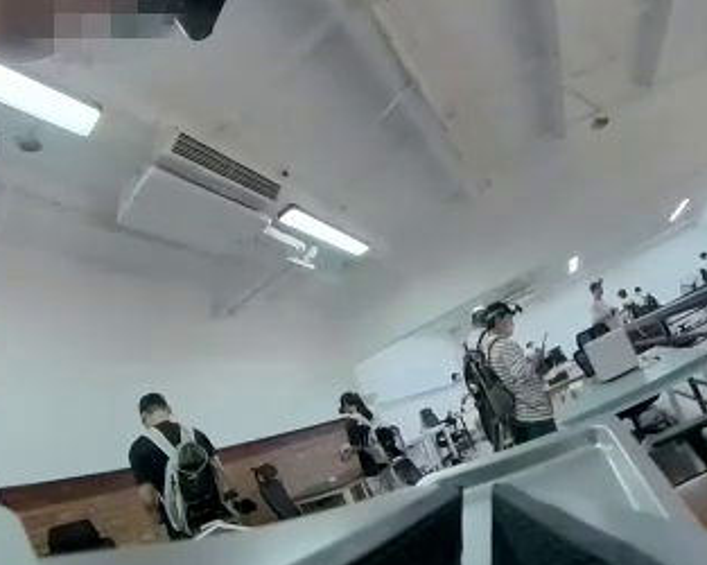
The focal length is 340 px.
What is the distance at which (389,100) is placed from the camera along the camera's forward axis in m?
2.84

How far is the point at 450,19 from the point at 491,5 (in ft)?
1.19

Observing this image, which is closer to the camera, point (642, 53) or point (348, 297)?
point (642, 53)

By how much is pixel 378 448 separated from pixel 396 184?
283.8cm

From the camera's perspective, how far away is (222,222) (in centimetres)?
264.4

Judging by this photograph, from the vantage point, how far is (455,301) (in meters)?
4.31

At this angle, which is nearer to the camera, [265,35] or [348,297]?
[265,35]

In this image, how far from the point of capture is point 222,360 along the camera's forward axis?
11.779 ft

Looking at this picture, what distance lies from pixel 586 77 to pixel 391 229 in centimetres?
301.2

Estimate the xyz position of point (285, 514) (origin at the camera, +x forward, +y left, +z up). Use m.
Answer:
(2.693, 0.707, -1.962)

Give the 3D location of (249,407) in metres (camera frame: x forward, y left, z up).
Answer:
(3.500, 1.115, -1.251)

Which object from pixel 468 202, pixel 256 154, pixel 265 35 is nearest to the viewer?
pixel 265 35

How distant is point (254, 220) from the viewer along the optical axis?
273.9cm

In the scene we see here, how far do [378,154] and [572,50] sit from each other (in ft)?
7.48

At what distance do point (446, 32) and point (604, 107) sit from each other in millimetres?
2557

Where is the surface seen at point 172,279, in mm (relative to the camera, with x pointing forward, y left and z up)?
(3610, 1882, 56)

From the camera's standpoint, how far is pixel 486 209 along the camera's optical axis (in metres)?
4.17

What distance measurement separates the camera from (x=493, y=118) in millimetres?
3307

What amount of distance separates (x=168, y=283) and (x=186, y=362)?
0.83m

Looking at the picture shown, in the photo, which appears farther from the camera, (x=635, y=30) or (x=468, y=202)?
(x=468, y=202)

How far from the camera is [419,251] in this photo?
15.162 feet

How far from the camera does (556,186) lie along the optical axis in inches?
145.50

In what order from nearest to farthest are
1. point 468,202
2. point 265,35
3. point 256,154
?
point 265,35 → point 256,154 → point 468,202
